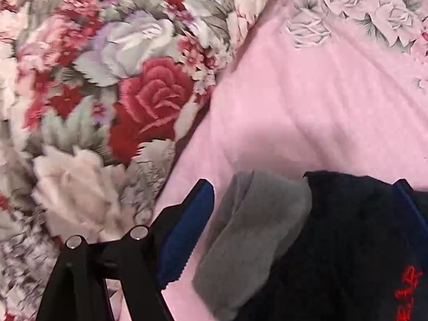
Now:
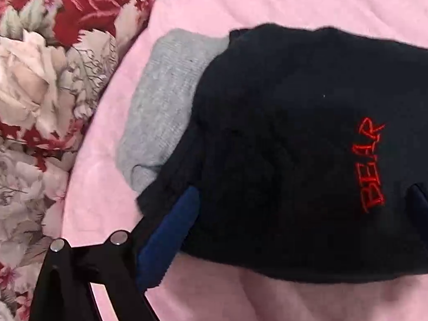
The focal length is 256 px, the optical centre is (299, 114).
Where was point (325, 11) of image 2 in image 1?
[387, 131]
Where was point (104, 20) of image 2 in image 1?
[164, 127]
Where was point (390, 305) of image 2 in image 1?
out of view
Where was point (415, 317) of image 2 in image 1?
out of view
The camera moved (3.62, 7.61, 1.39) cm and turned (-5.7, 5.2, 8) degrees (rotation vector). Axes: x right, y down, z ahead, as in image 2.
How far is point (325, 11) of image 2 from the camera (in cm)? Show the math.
In image 1: (387, 131)
Lens distortion: too large to triangulate
Depth by eye ≈ 21.4 cm
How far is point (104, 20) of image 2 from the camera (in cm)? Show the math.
In image 1: (164, 127)
Lens distortion: too large to triangulate
Depth by eye ≈ 13.7 cm
